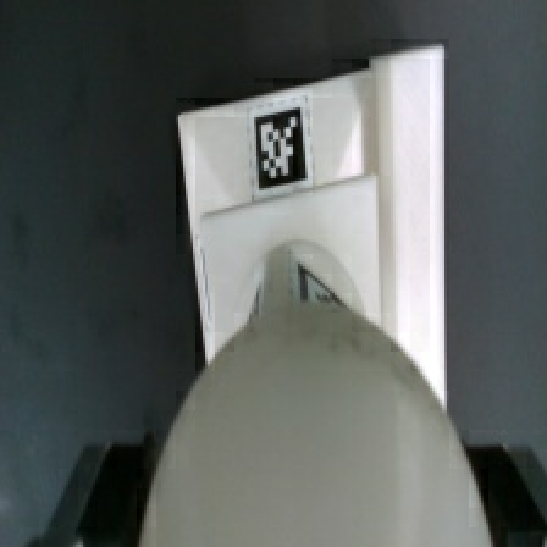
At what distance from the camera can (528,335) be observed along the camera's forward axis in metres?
0.201

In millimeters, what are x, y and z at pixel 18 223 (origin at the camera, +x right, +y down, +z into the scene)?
(-120, -12, 180)

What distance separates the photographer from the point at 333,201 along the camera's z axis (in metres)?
0.120

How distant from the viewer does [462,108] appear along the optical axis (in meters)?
0.181

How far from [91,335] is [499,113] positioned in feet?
0.670

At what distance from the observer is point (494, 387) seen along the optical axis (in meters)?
0.204

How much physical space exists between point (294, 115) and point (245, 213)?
2.25 inches

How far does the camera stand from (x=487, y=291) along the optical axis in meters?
0.196

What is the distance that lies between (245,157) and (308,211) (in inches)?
1.98

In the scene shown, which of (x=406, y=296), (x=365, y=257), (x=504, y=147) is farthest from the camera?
(x=504, y=147)

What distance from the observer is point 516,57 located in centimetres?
17.8

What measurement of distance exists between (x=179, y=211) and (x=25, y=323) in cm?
8.2

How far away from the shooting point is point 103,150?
176mm

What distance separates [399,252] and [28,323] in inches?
6.86

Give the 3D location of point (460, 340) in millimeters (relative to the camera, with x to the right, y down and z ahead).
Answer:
(94, 21, 199)

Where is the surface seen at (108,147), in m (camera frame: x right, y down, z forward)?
(-0.077, -0.031, 0.176)

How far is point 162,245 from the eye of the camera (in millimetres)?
184

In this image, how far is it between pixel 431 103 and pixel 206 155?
91 millimetres

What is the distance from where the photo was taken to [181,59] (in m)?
0.172

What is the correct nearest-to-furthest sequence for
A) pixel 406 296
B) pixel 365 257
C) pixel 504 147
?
1. pixel 365 257
2. pixel 406 296
3. pixel 504 147

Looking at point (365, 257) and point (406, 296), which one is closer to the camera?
point (365, 257)

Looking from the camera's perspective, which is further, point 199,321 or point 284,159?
point 199,321
